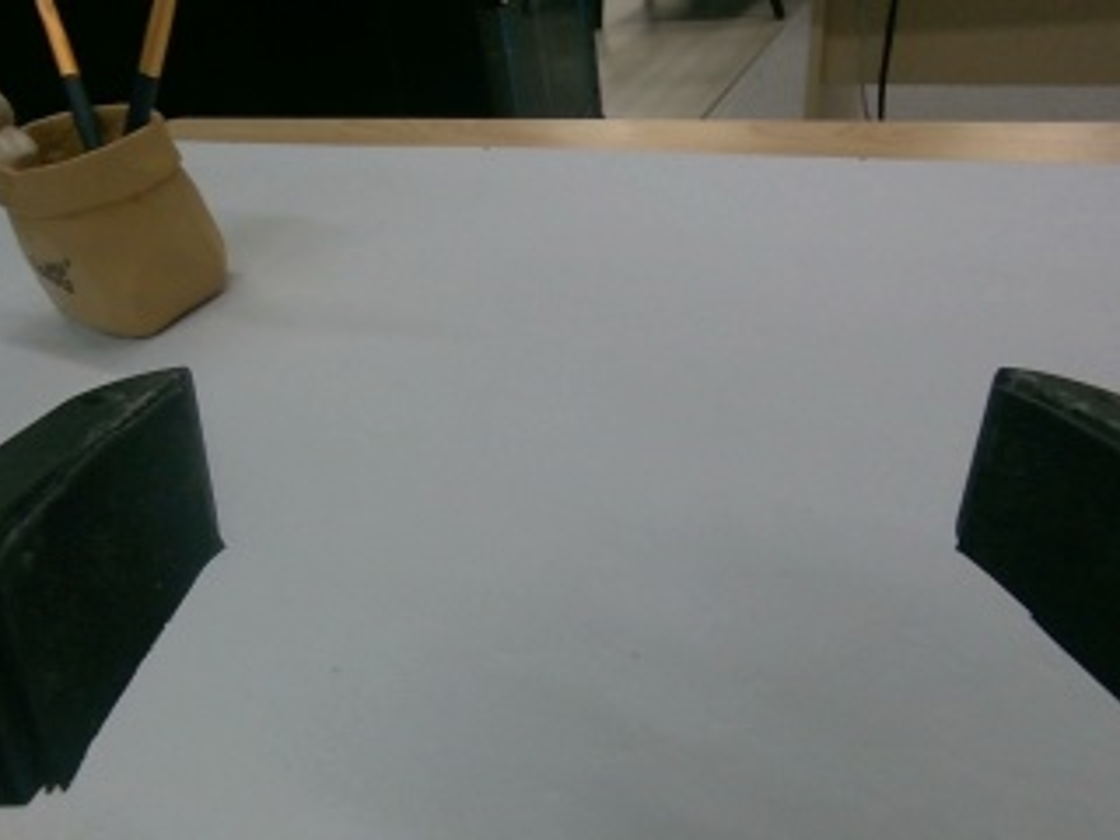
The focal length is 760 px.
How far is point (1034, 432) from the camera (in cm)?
8.1
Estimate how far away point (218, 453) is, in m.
0.25
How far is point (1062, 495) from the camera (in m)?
0.08
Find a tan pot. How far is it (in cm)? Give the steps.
Location: (110, 218)
Endpoints: (29, 259), (189, 180)
Span in the image = √((189 - 29)² + (259 - 180)²) = 178 px
Real span ≈ 7.2 cm
Depth = focal length · real span / span in the image = 760 · 7.2 / 178 = 30.7 cm
